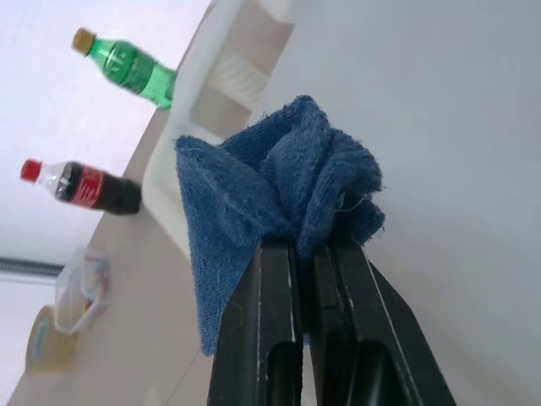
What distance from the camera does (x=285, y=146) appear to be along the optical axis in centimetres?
9.1

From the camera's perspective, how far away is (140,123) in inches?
28.17

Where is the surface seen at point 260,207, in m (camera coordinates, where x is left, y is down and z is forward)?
(0.001, 0.001, 0.083)

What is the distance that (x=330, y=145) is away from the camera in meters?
0.084

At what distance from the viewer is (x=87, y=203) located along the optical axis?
473 millimetres

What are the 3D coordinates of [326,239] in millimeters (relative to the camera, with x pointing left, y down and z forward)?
(-15, 9, 78)

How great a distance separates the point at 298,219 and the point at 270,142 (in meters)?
0.040

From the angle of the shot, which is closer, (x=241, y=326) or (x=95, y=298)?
(x=241, y=326)

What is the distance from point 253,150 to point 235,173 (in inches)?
1.04

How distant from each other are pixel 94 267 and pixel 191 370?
29.5 cm

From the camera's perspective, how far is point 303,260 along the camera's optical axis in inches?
3.03

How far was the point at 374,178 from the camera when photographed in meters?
0.082

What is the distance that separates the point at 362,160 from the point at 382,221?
0.060 feet

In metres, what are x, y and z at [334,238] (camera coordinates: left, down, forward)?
(-0.016, 0.008, 0.079)

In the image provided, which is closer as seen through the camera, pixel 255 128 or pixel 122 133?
pixel 255 128

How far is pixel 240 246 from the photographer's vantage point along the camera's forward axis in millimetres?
102

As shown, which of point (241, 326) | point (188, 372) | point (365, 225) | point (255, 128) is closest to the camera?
point (241, 326)

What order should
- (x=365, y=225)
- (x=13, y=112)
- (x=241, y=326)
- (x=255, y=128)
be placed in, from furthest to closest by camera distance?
1. (x=13, y=112)
2. (x=255, y=128)
3. (x=365, y=225)
4. (x=241, y=326)

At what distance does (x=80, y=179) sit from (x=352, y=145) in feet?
1.561

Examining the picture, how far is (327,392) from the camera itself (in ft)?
0.208

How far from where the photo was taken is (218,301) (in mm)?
114

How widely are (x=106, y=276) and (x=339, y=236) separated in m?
0.527

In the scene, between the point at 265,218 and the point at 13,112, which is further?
the point at 13,112
